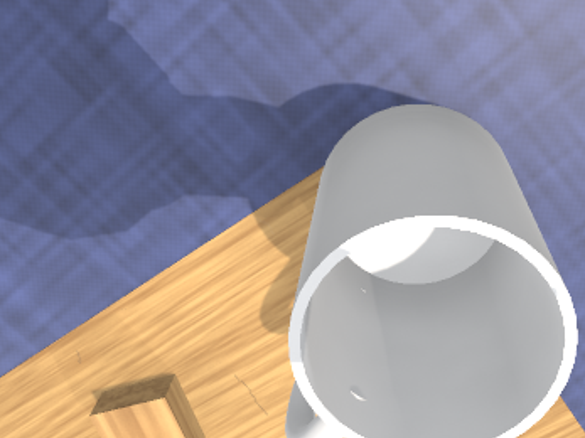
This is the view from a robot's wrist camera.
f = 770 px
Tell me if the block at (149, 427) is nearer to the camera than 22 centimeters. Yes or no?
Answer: no
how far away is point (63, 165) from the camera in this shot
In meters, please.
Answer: 0.30 meters
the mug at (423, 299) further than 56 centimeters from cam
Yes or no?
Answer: no
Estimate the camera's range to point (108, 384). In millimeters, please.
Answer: 333 millimeters
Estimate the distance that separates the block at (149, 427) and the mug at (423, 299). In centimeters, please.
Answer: 13 centimeters
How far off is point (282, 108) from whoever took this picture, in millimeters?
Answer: 279 millimeters
